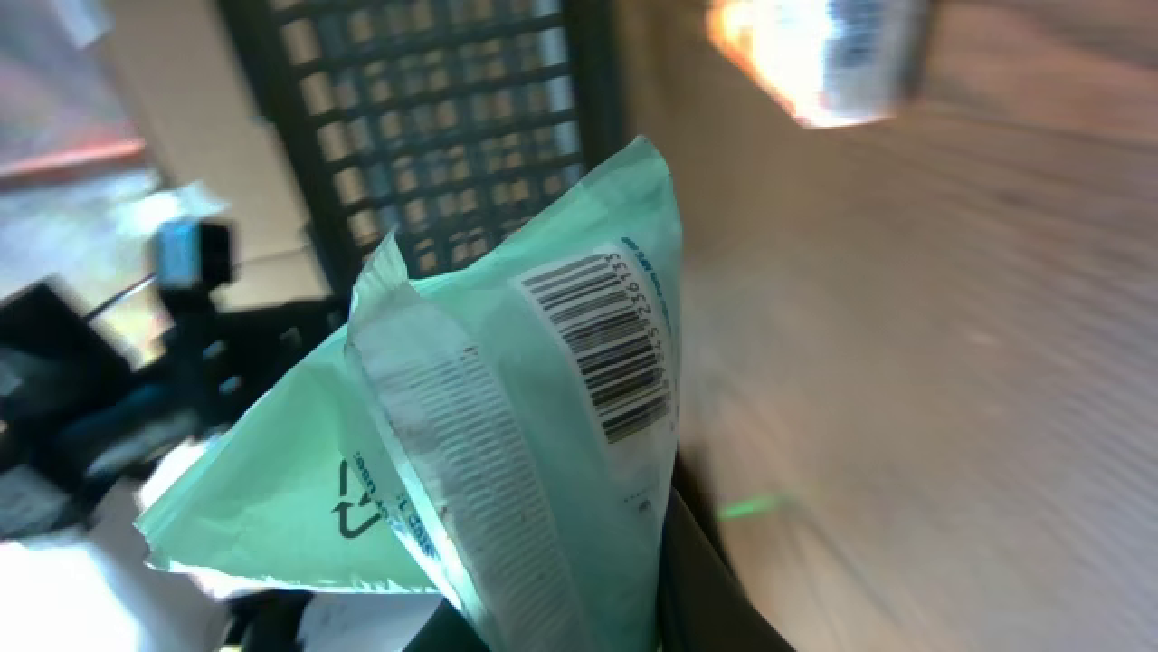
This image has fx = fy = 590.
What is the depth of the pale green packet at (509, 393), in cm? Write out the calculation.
Actual size ~ 3.9 cm
Edge pixels: (361, 392), (678, 396)
Apparent size = sqrt((678 - 361)**2 + (396 - 392)**2) = 317 px
Depth = focal length * actual size / apparent size = 590 * 3.9 / 317 = 7.3 cm
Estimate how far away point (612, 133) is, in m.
0.493
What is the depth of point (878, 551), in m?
0.214
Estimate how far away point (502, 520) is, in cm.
6.2
